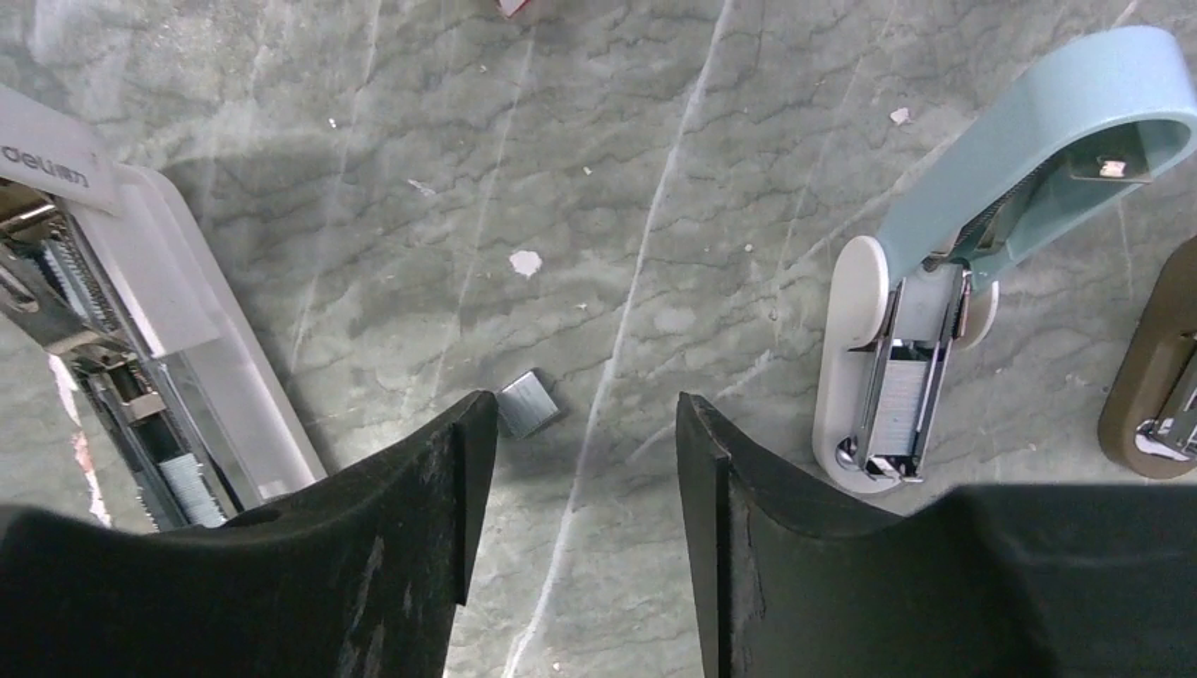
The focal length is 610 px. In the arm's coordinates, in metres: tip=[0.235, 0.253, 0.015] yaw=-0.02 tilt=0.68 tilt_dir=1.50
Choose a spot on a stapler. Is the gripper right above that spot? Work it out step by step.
Stapler: at (113, 288)
Going straight down, the gripper lands at: (586, 401)
Offset right in the picture ~ -0.093 m
Offset up in the picture ~ 0.033 m
Picture right, in the arm's axes = (cos(yaw), sin(yaw)) = (cos(-0.02), sin(-0.02)) = (1.000, -0.020)
Picture up, in the arm's axes = (-sin(yaw), cos(yaw)) = (0.020, 1.000)
Move = offset right * picture right + offset up * picture up = -0.093 * (1.000, -0.020) + 0.033 * (0.020, 1.000) = (-0.092, 0.035) m
Goal = tip + move = (0.235, 0.253) + (-0.092, 0.035) = (0.143, 0.288) m
Distance to move = sqrt((-0.092)**2 + 0.035**2) = 0.098 m
Lined up (within 0.02 m)? 0.098 >= 0.02, so no
